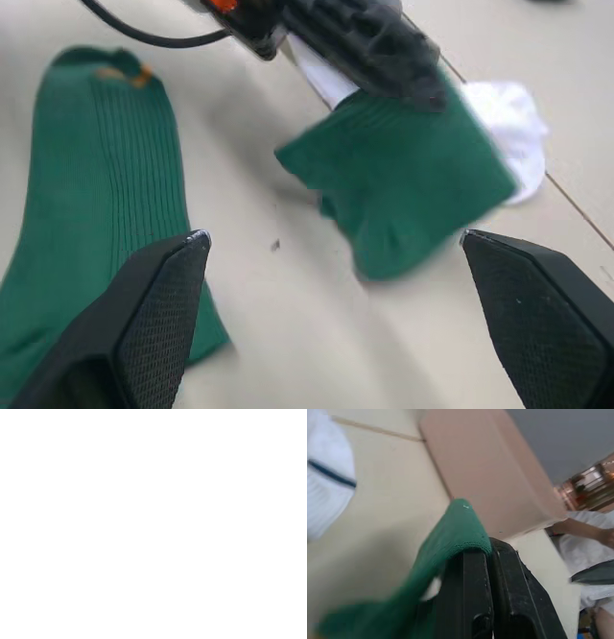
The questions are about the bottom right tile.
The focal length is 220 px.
The depth of the spot at pixel [449, 563] is 7.1 centimetres.
Measured from the camera, the spot at pixel [420, 427] is 31.6 centimetres away.
Weighing the spot at pixel [319, 626] against the spot at pixel [502, 449] for camera distance, the nearer is the spot at pixel [319, 626].
The z-distance from the camera to the spot at pixel [431, 456] is 32.8 centimetres.
